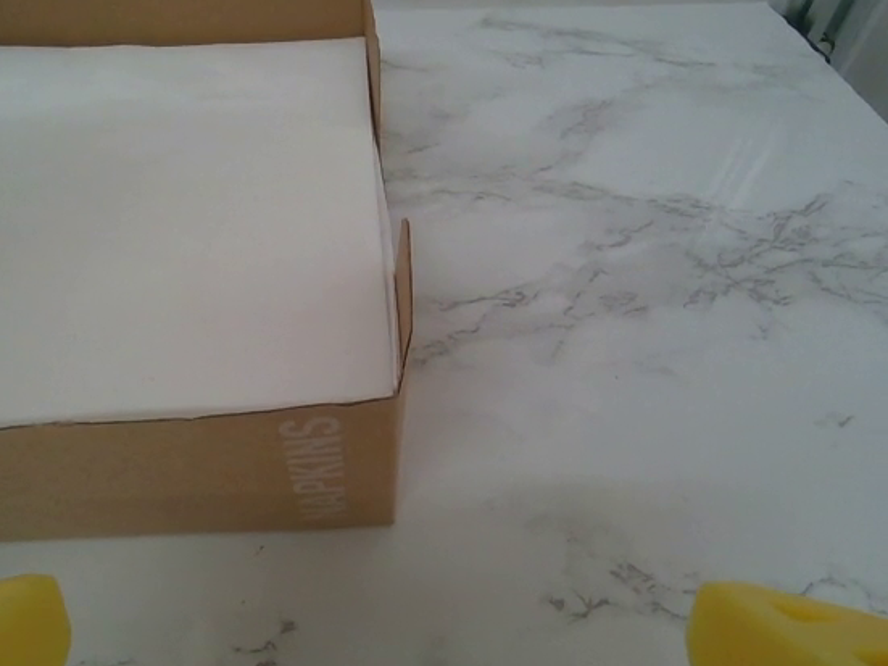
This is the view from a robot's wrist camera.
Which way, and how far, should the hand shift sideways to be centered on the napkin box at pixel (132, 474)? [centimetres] It comes to 5.5 centimetres to the left.
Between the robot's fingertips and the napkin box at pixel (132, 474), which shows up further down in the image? The robot's fingertips are further down in the image.
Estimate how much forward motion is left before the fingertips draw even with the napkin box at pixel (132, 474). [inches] The napkin box at pixel (132, 474): 1.9 inches.
